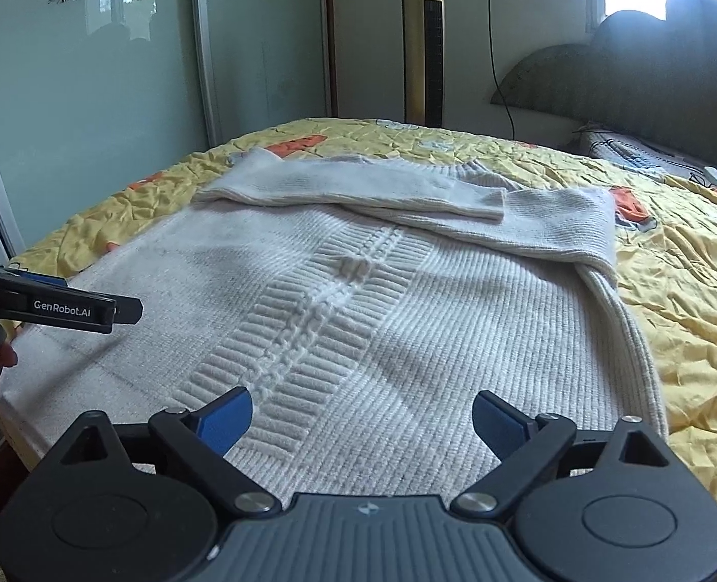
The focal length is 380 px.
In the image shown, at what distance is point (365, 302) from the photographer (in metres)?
0.265

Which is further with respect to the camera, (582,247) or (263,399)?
(582,247)

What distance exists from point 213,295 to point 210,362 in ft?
0.240

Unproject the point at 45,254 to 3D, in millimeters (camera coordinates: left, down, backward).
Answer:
(420, -53, -378)

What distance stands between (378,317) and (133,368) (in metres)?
0.171

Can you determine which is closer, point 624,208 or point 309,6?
point 624,208

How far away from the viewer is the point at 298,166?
1.659 ft

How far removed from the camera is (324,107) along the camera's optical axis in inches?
64.62

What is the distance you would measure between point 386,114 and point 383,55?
0.288 m

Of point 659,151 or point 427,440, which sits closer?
point 427,440

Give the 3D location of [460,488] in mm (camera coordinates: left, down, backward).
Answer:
(-46, 89, -151)

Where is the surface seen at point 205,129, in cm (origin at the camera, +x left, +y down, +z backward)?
(48.7, -51.5, -105.8)

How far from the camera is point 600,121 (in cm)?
120.2

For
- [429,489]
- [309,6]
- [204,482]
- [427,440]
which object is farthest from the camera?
[309,6]

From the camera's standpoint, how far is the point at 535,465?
6.5 cm

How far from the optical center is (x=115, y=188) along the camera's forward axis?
0.828m

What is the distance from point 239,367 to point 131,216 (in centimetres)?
36.4

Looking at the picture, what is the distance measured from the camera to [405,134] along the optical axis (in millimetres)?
764

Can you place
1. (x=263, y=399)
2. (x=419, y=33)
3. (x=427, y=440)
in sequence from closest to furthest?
(x=427, y=440)
(x=263, y=399)
(x=419, y=33)

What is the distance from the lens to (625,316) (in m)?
0.214

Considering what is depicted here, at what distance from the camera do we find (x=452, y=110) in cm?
142.1

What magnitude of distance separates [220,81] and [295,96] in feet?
1.473

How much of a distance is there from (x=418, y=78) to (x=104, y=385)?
1.171 metres
